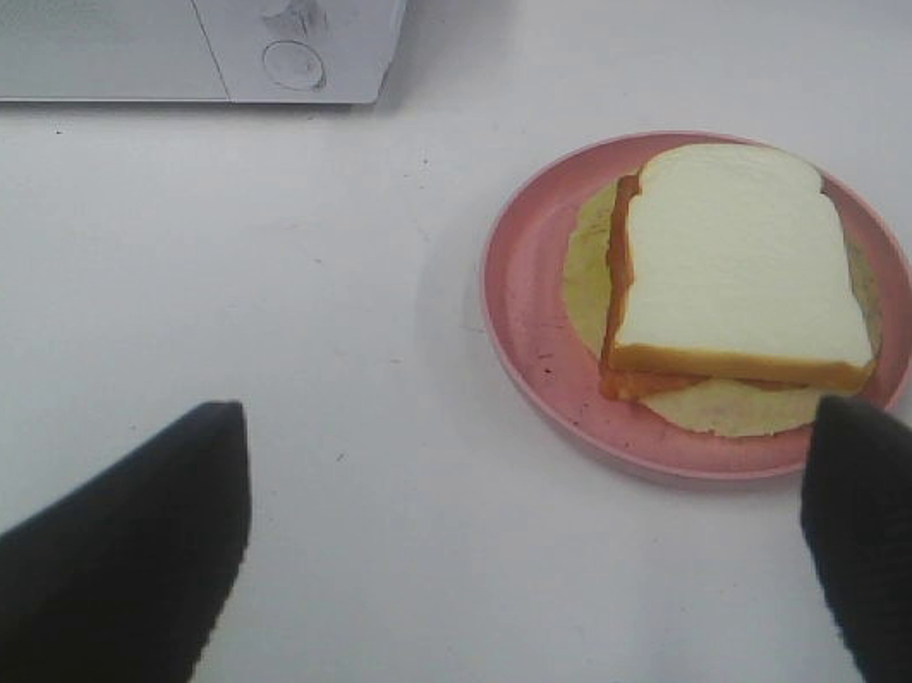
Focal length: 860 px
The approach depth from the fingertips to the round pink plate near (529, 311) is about 28 cm.
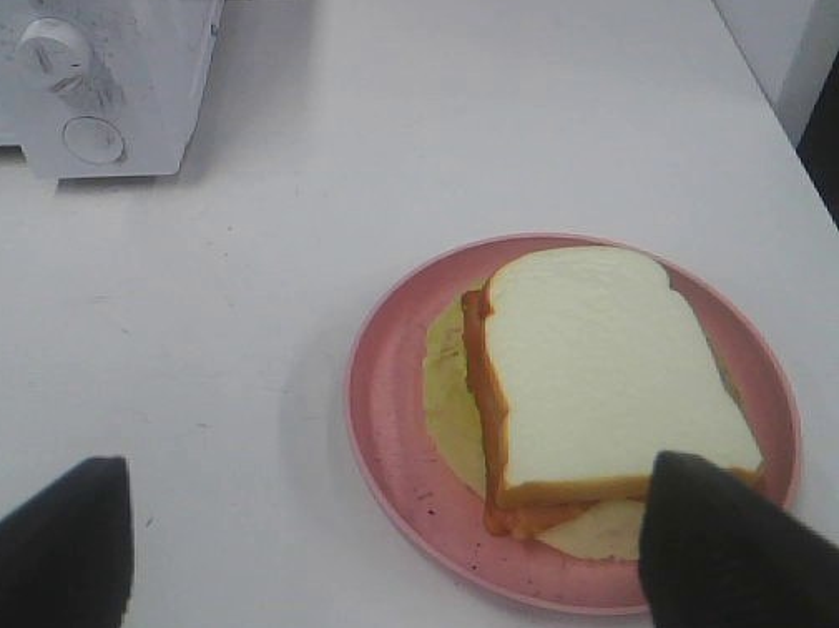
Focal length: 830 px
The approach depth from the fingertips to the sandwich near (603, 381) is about 23 cm.
